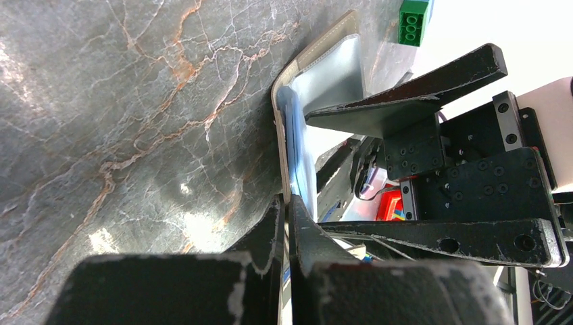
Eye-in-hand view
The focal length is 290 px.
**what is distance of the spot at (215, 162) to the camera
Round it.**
0.15 m.

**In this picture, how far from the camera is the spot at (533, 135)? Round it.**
0.16 m.

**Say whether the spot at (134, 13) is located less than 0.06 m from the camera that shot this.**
No.

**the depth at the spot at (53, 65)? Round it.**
0.08 m.

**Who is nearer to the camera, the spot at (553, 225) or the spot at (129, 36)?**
The spot at (129, 36).

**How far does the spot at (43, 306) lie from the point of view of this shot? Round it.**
0.09 m.

